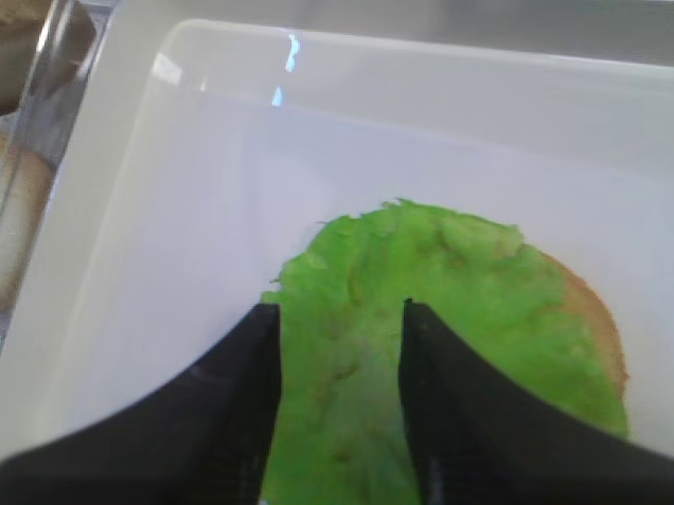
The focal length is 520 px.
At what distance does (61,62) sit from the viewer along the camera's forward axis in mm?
231

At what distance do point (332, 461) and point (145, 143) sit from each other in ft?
0.576

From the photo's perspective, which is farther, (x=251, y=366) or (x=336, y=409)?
(x=336, y=409)

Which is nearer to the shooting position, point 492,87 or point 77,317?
point 492,87

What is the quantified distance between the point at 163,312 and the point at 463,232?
0.481ft

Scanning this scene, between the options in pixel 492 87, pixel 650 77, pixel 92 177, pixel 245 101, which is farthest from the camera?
pixel 92 177

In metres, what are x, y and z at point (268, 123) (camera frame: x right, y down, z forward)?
(-0.029, -0.056, 0.222)

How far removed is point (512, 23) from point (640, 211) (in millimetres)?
72

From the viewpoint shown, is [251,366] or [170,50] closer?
[251,366]

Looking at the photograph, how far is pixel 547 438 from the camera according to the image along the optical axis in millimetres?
64

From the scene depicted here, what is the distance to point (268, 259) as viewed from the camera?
0.212 m

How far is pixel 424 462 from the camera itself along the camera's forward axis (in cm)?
9.7

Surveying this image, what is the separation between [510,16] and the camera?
164 mm

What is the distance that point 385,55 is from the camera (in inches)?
7.83

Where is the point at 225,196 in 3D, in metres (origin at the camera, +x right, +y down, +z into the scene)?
(-0.049, -0.025, 0.228)

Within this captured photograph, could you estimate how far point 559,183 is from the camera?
0.537 feet

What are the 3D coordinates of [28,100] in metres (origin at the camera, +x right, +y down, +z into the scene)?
(-0.133, -0.066, 0.224)

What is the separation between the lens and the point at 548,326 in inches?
5.48

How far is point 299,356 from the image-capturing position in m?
0.175

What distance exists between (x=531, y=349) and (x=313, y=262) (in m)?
0.075

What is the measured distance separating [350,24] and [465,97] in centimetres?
5.8

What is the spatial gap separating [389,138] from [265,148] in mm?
57

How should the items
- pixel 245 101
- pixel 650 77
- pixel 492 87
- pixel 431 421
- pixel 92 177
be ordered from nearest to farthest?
1. pixel 431 421
2. pixel 650 77
3. pixel 492 87
4. pixel 245 101
5. pixel 92 177
